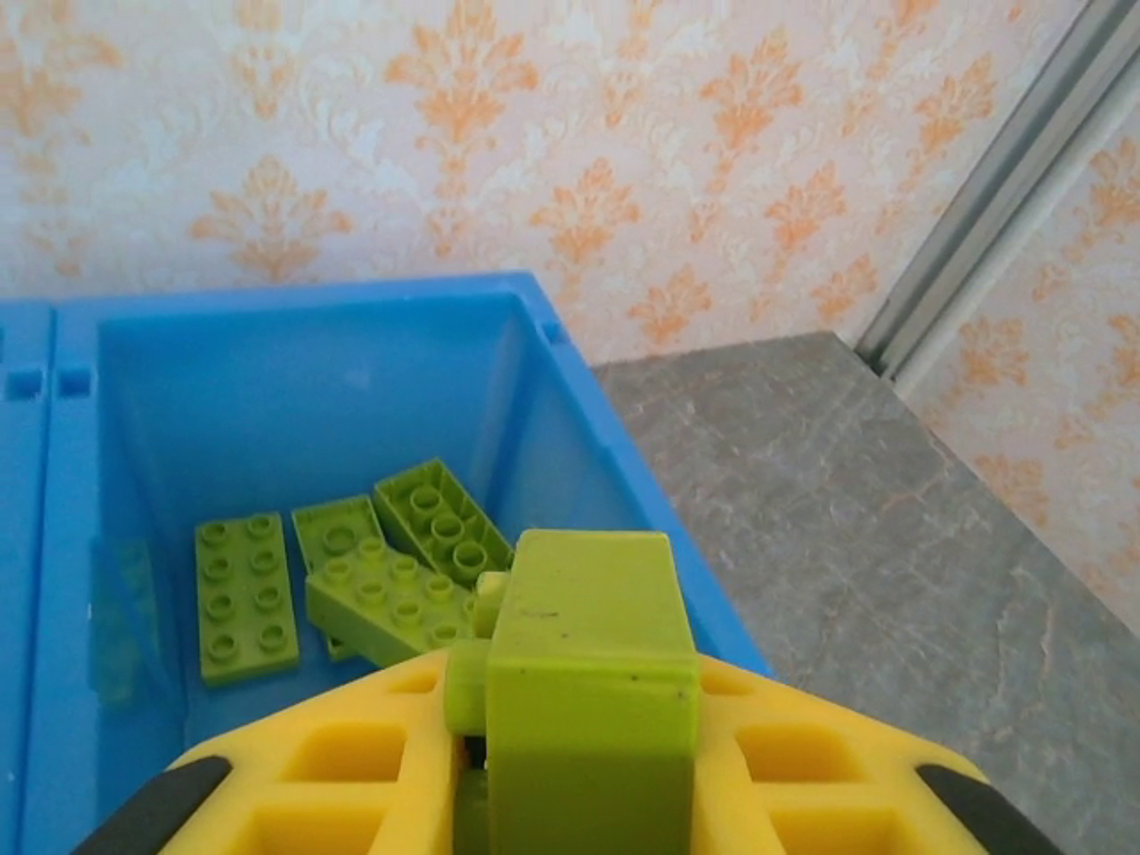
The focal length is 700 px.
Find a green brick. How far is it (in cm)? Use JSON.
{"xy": [374, 597], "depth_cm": 23.2}
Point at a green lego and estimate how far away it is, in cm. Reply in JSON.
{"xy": [246, 627], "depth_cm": 24.9}
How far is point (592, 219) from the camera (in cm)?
34.0
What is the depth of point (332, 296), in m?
0.232
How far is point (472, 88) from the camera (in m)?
0.270
